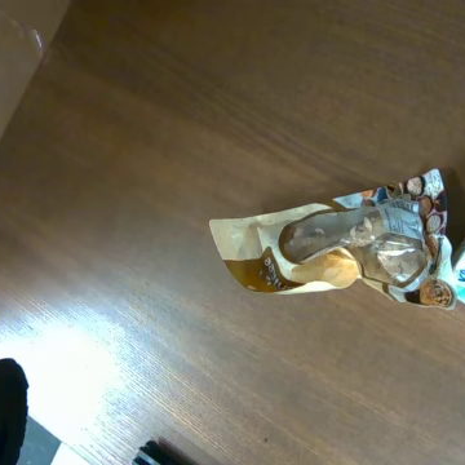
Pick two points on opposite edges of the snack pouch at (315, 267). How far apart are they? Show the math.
True size ~ 18.0 cm
Edge pixels: (241, 284), (446, 238)
Size in the image = sqrt((446 - 241)**2 + (284 - 238)**2) = 210 px
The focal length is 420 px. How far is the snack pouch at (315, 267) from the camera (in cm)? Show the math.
Distance from the camera = focal length * true size / size in the image = 420 * 18.0 / 210 = 36.0 cm
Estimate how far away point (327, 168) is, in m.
0.425
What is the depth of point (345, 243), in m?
0.362
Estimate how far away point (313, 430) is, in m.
0.398
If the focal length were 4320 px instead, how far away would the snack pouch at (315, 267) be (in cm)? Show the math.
Distance from the camera = focal length * true size / size in the image = 4320 * 18.0 / 210 = 370.3 cm
